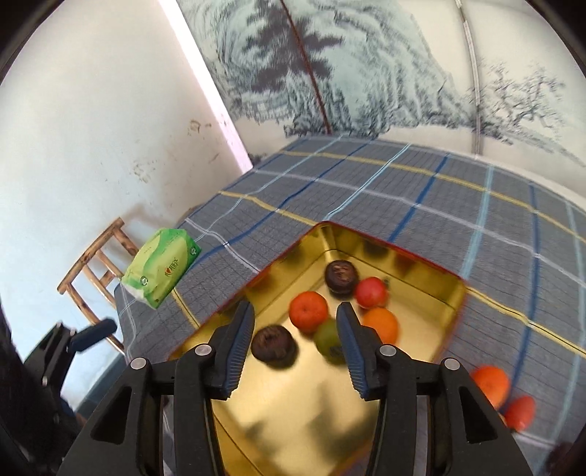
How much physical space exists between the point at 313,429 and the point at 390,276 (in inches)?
6.80

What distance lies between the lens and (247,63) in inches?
24.49

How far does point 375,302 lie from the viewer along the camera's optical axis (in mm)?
195

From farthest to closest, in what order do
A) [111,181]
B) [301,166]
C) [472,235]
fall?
[111,181], [301,166], [472,235]

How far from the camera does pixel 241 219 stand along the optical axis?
0.399 m

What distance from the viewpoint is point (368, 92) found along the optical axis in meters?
0.516

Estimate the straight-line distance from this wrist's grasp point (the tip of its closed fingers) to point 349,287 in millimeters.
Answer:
110

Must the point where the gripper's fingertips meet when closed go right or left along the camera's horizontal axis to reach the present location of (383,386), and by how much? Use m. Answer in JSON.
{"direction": "right", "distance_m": 0.030}

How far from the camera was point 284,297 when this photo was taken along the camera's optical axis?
0.835 ft

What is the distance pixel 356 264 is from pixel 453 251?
0.124 m

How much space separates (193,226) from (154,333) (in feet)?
0.870

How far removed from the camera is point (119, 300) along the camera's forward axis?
1.161ft

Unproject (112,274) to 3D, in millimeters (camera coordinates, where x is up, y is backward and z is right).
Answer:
(-100, -653, -691)

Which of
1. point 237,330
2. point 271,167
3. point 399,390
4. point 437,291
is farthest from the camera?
point 271,167

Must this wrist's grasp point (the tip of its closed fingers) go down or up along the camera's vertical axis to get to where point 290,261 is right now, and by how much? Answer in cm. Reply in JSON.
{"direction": "up", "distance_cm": 2.2}

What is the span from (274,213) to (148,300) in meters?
0.257

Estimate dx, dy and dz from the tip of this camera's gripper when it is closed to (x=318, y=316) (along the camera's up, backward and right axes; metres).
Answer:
(-0.026, -0.067, 0.021)

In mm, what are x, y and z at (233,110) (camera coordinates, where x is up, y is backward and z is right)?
(622, -856, -271)

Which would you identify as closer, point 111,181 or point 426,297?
point 426,297

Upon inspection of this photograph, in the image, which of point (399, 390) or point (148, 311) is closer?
point (399, 390)

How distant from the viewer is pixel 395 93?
1.552ft

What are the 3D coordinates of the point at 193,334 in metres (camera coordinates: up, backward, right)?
(-0.083, -0.192, -0.097)

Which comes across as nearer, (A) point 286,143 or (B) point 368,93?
(B) point 368,93

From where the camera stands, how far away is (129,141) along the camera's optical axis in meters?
0.679

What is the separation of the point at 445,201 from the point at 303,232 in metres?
0.228

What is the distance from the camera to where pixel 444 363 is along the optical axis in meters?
0.065

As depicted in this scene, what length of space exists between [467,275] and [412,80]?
0.539 m
